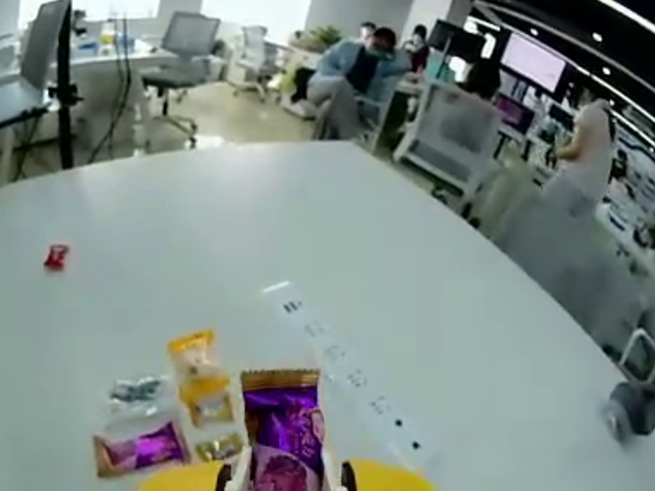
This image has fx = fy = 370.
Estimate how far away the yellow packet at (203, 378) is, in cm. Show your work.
Real span: about 4.7 cm
Endpoints: (180, 384), (226, 374)
Span in pixels = sqrt((226 - 180)^2 + (384 - 374)^2) = 47 px
Depth = focal length * real span / span in pixels = 370 * 4.7 / 47 = 37.0 cm
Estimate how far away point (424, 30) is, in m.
3.280
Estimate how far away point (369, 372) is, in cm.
42.1
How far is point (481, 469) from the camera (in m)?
0.347
